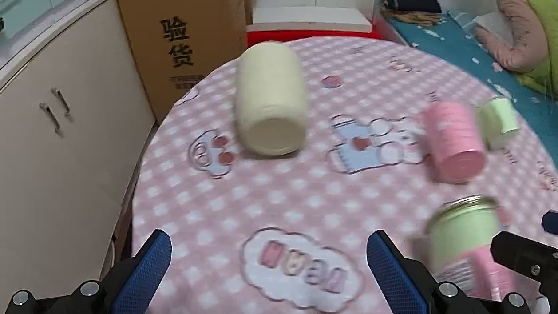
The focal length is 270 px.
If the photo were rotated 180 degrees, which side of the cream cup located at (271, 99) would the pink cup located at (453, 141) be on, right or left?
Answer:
Left
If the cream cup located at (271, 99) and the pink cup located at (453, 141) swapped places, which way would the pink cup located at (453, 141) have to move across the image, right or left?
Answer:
Left
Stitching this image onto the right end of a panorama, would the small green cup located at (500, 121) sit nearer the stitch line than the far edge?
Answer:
No
